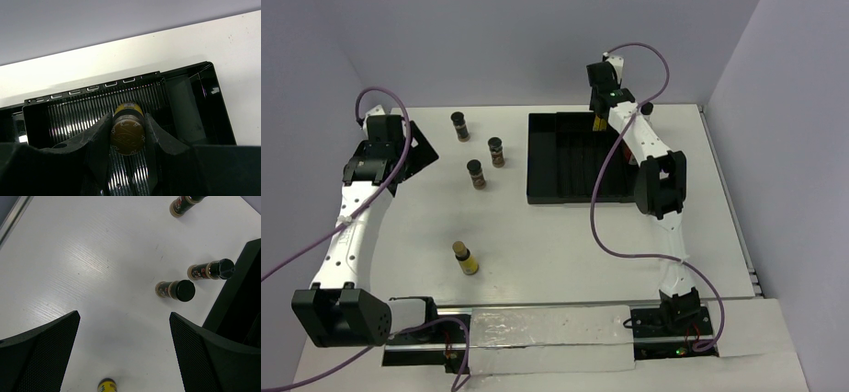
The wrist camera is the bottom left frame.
(1) what's the side-to-side gap from the fingers to the brown bottles at 176,290
Use a full sentence.
Solution: The left/right displacement of the brown bottles at 176,290 relative to the tool tip is 0.088 m right.
(2) The brown bottles at 176,290 — how far ahead of the fingertips along the approach axis? Use a full sentence.
Solution: The brown bottles at 176,290 lies ahead of the gripper tips, along the gripper axis, by 0.109 m.
